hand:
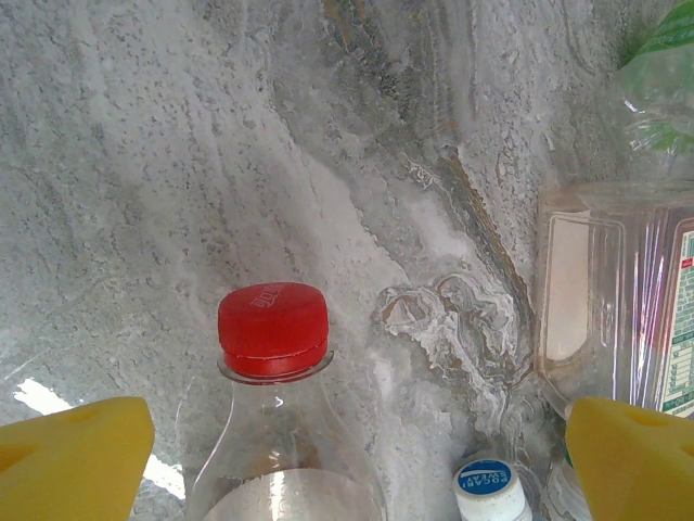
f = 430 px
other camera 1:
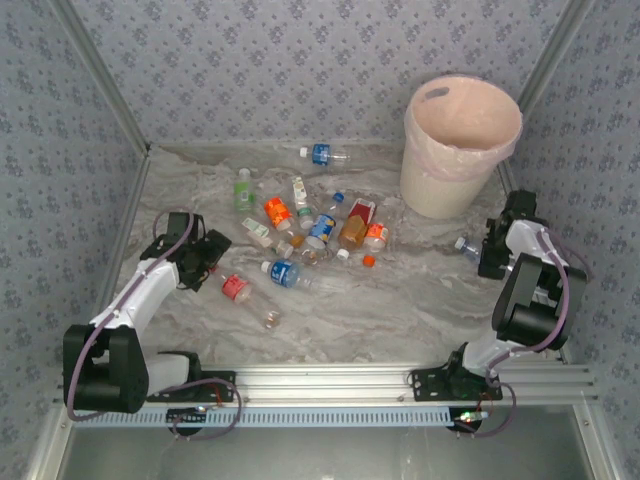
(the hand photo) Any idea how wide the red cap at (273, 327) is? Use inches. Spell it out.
One inch
